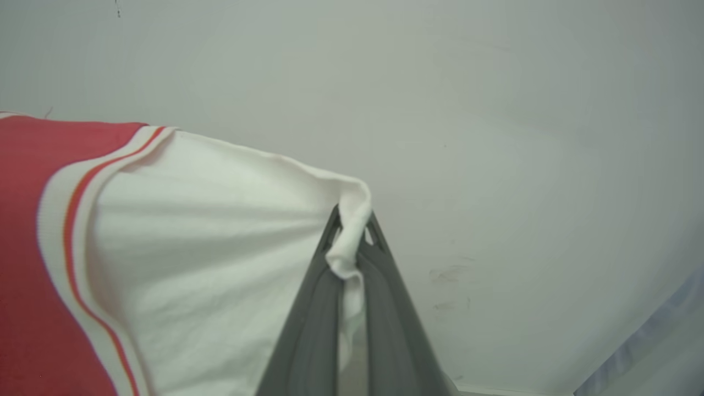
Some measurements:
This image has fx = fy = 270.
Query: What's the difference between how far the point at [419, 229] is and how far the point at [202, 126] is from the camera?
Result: 0.080 m.
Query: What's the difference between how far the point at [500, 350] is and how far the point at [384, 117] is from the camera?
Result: 0.233 m.
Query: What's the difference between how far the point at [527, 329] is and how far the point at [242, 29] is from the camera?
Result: 0.256 m.
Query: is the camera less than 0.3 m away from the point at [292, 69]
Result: No.
